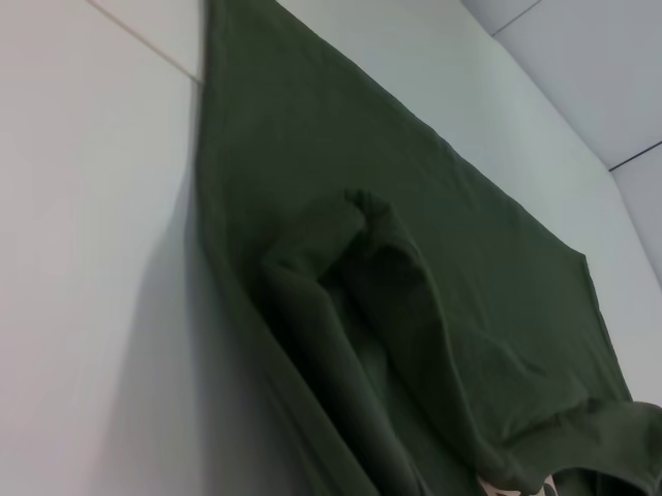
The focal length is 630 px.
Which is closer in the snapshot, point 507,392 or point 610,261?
point 507,392

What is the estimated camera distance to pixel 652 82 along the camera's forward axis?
1.001m

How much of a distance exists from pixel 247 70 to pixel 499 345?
239 mm

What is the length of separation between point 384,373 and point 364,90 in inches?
9.53

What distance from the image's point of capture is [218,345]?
0.251 meters

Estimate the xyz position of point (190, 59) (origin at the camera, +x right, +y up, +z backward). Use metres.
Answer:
(-0.069, 0.100, -0.329)

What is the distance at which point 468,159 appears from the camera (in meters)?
0.587

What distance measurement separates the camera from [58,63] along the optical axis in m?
0.258

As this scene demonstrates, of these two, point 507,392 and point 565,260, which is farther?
point 565,260

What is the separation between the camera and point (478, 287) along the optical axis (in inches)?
18.18

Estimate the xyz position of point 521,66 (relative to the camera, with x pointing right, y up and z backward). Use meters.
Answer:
(0.303, 0.285, -0.973)

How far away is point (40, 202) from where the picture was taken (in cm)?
22.1

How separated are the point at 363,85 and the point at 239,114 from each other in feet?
0.550

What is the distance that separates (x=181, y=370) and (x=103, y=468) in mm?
47

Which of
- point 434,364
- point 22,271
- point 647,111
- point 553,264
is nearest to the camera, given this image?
point 22,271

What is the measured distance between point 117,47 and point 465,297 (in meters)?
0.275

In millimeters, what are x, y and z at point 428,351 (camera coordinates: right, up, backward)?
(53, -51, -319)

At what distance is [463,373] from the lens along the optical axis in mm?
379

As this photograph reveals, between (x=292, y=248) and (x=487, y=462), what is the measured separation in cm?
15.5

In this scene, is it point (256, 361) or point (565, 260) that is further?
point (565, 260)

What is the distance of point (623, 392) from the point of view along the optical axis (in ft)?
1.936

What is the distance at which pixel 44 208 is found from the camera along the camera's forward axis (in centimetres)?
22.1

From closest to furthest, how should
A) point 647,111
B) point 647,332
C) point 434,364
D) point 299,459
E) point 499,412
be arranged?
point 299,459, point 434,364, point 499,412, point 647,332, point 647,111
